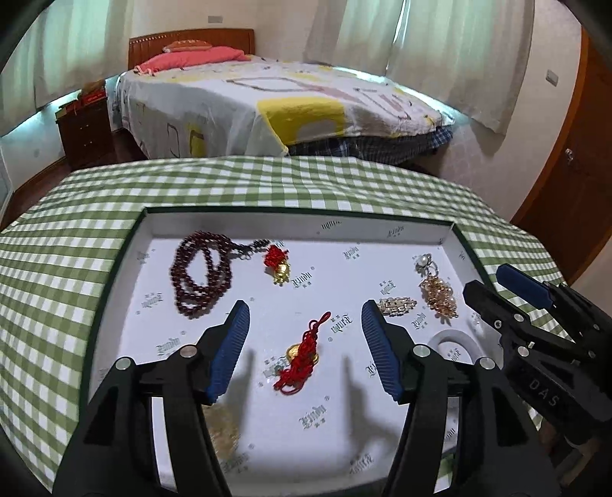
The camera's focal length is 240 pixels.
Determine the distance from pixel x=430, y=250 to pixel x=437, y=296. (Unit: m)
0.073 m
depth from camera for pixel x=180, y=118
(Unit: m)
0.494 m
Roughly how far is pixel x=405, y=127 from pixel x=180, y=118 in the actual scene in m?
0.755 m
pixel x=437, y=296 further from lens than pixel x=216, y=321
yes
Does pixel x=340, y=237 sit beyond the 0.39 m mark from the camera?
no
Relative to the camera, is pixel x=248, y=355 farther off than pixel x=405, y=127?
no
